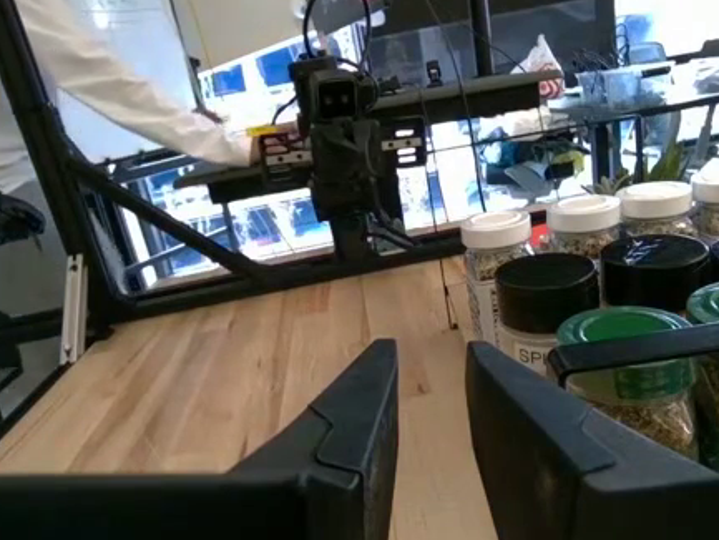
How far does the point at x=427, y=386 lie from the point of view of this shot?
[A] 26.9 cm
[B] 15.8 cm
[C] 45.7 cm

C

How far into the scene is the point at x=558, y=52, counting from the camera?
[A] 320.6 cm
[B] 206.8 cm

A

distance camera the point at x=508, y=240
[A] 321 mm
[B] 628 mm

A

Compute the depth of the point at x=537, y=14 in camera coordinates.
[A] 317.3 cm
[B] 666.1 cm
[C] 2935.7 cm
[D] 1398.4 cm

A

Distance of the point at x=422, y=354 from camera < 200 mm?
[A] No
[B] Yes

A

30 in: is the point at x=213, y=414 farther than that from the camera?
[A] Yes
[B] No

B

